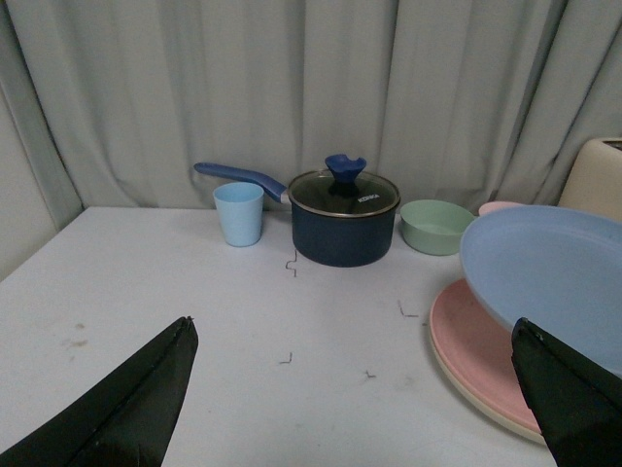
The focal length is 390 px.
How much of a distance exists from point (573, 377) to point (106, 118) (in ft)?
2.245

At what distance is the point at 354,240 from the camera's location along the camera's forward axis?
545mm

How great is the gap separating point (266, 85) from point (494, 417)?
0.507 metres

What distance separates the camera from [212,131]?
2.028 feet

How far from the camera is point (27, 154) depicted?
0.576m

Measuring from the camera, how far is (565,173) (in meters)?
0.645

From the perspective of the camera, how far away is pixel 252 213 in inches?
22.98

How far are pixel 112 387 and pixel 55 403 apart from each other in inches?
15.38

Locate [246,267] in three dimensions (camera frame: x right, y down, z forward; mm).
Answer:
(-95, 41, 571)

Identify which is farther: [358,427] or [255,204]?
[255,204]

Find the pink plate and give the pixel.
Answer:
(476, 344)

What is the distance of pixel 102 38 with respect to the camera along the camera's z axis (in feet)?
1.765

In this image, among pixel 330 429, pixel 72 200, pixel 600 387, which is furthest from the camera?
pixel 72 200

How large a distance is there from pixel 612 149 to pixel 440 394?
46.1 centimetres

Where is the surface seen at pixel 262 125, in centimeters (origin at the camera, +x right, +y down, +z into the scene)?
(-7.6, -18.0, 61.1)

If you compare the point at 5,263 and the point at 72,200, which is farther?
the point at 72,200

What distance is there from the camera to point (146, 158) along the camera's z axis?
64.1 centimetres

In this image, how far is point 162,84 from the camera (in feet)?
1.862
